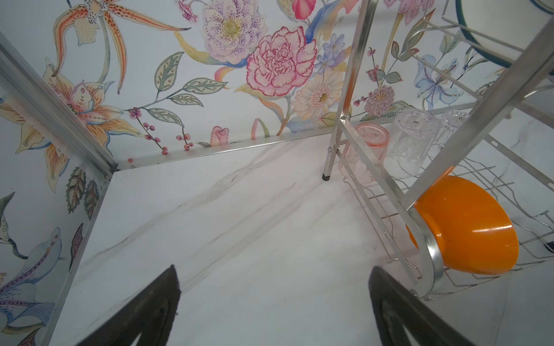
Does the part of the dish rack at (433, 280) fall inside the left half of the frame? no
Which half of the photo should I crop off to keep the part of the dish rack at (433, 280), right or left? left
